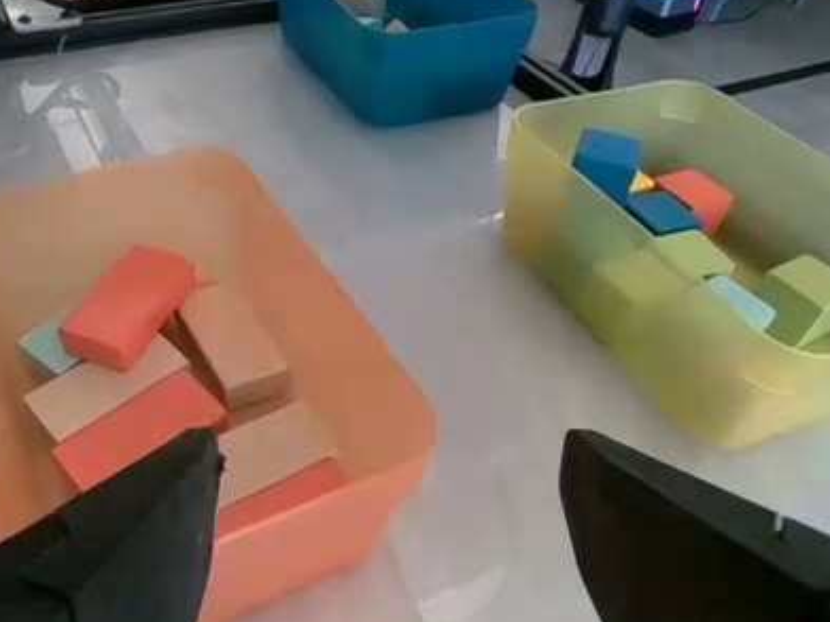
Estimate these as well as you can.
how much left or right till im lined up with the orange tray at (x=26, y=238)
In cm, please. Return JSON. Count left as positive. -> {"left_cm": 13.2}
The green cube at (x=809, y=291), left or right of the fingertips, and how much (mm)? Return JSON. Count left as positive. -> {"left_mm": -212}
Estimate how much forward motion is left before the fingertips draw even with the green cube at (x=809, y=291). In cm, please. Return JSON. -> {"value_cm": 20.5}
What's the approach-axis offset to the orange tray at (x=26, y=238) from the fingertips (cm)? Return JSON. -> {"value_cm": 18.8}
